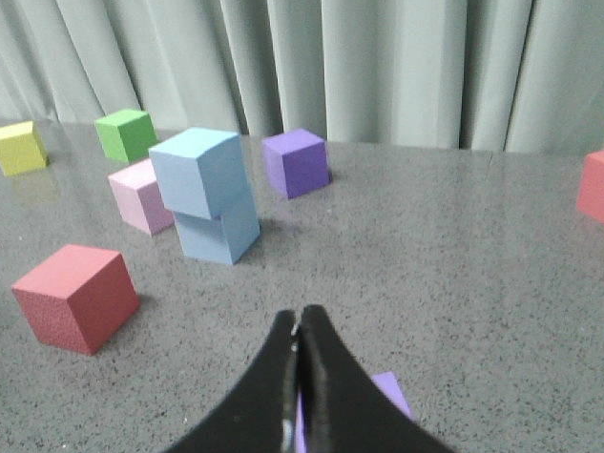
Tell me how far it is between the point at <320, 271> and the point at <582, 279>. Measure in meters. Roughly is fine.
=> 0.22 meters
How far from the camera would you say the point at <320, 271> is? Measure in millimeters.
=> 448 millimeters
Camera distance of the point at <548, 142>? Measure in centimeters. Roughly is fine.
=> 61 centimeters
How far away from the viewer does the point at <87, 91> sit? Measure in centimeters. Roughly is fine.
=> 89 centimeters
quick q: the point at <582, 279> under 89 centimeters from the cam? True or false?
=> true
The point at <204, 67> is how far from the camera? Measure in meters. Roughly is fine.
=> 0.75 meters
